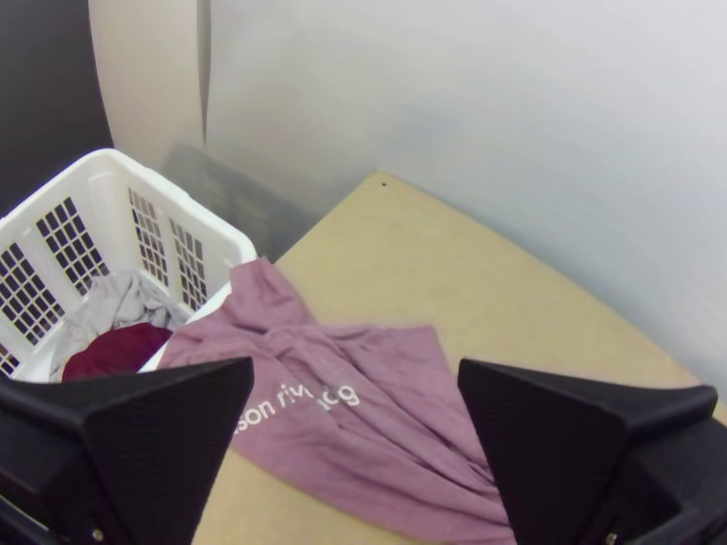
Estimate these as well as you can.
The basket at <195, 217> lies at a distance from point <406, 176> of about 0.294 metres.
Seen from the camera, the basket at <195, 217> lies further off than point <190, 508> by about 0.328 metres.
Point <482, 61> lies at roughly 0.332 metres from the camera.
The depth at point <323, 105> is 0.472 metres.
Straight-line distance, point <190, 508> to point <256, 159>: 0.634 metres.
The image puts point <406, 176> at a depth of 0.488 metres.
